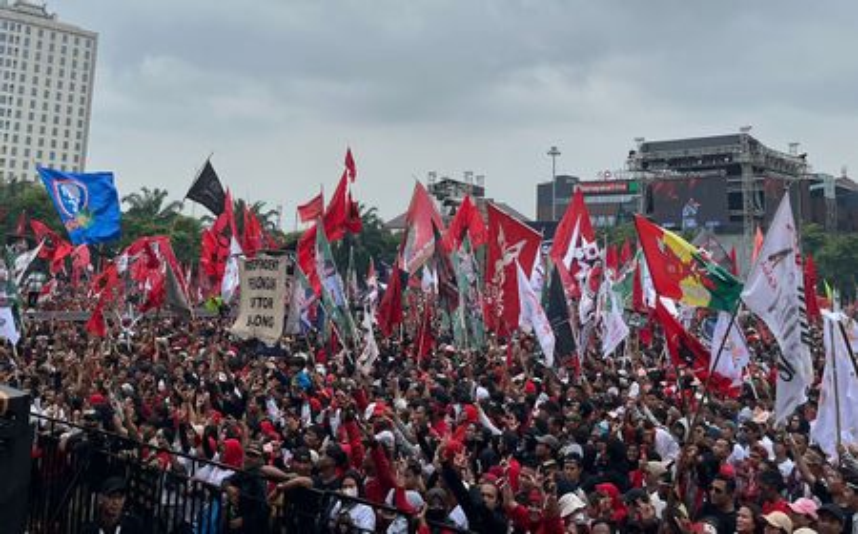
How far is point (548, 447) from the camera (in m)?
8.172
